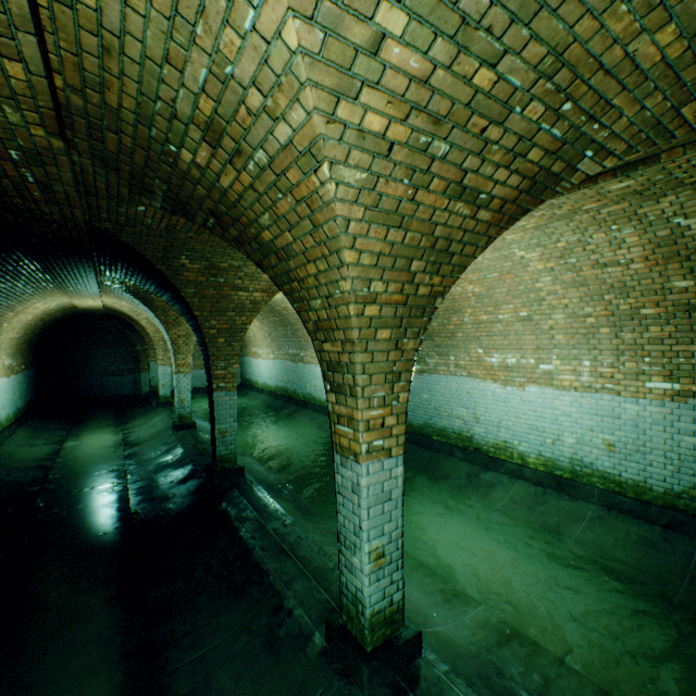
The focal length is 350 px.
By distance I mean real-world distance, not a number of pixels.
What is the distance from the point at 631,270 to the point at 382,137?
483 cm

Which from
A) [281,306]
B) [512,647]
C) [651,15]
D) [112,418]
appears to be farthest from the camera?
[112,418]

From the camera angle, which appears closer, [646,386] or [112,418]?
[646,386]

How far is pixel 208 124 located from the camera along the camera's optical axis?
204 cm

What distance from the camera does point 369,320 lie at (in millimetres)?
2609

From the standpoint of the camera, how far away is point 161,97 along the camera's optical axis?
1.97 meters

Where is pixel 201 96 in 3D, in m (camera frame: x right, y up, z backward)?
(-0.78, 1.35, -1.86)

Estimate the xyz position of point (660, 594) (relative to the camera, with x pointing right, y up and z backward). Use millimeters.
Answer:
(3769, -2969, -4195)

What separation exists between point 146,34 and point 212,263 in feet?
14.4

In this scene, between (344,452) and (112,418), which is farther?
(112,418)

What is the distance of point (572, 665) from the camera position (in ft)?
11.4

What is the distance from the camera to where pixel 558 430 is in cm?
632

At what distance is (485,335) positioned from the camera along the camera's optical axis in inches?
289

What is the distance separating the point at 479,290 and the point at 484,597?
197 inches

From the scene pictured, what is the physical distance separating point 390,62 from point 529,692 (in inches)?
186

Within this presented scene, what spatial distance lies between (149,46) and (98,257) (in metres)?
5.58

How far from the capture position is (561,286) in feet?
18.6

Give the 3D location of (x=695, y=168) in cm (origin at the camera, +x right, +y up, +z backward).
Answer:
(308, 159, -308)

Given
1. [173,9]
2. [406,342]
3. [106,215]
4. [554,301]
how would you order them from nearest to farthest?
[173,9], [406,342], [106,215], [554,301]

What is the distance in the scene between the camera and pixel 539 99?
1.97 metres

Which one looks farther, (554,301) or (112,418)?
(112,418)

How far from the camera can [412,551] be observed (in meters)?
5.36

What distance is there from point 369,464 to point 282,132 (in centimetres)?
238
